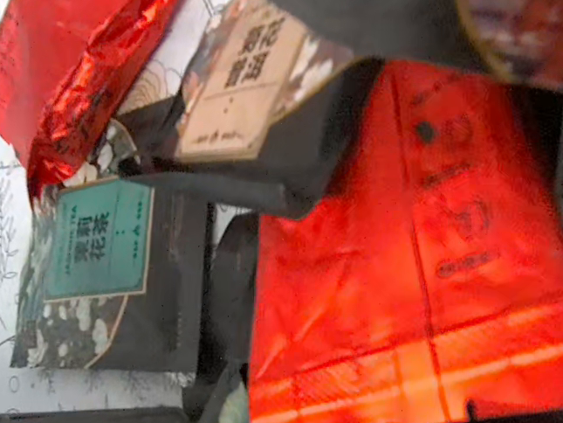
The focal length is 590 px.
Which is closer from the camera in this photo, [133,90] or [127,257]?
[127,257]

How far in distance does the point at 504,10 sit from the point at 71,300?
15.0cm

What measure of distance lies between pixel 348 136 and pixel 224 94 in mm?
42

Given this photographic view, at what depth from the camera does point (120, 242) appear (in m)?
0.18

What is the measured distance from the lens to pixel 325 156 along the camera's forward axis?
0.10 metres

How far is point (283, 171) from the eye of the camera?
4.36 inches

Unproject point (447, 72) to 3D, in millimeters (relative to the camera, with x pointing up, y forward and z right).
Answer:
(19, 101, 25)

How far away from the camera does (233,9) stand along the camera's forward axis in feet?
0.52

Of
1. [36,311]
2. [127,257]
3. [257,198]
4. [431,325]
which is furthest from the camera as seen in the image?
[36,311]

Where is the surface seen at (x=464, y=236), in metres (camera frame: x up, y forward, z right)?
(-0.004, 0.089, 0.026)

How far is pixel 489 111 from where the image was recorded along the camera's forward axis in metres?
0.10

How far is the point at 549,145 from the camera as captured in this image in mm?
97

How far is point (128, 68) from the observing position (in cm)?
19.0

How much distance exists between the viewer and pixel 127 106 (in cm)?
20.0

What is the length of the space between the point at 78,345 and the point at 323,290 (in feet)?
0.36

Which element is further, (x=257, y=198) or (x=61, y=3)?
(x=61, y=3)

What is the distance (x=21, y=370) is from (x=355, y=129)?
0.16 meters

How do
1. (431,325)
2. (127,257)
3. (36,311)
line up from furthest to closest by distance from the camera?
(36,311), (127,257), (431,325)

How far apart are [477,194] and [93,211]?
0.13 metres

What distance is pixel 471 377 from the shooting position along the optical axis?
82 millimetres

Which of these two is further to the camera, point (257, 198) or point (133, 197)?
point (133, 197)

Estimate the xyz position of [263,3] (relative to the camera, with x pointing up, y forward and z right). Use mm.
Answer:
(43, 146, -5)

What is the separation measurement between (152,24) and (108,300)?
79 mm
